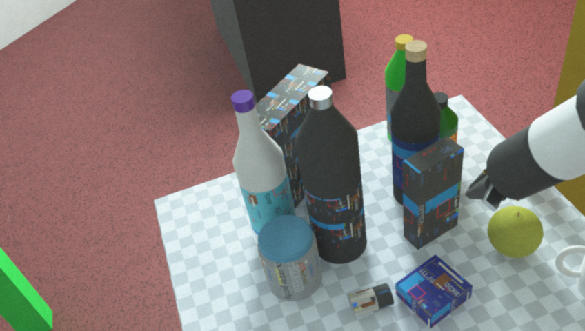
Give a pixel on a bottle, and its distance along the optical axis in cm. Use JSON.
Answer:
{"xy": [412, 114], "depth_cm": 83.2}

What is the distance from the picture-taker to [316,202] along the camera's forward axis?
0.81 metres

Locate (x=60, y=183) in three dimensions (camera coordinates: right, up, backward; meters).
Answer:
(-1.028, -0.081, -2.483)

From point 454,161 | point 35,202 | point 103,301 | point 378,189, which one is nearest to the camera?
point 454,161

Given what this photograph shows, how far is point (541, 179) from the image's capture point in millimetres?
473

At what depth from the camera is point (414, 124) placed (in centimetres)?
83.7

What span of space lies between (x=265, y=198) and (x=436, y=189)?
0.832 ft

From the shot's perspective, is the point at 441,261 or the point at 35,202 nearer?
the point at 441,261

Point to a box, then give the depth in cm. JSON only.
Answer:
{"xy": [433, 290], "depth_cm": 81.0}

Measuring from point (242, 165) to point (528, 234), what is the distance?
0.43m

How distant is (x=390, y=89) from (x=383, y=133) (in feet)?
0.43

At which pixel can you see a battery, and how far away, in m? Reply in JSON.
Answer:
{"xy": [370, 299], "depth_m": 0.815}

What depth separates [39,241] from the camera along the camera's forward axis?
7.379 feet

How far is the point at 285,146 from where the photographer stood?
91.0 cm

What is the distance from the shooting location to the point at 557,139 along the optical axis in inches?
17.32

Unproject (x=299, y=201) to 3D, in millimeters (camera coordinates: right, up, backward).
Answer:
(12, -65, -1007)

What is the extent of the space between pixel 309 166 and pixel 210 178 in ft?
5.41

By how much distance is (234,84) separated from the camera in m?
2.84

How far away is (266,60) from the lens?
2.52 m

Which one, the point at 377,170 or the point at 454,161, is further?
the point at 377,170
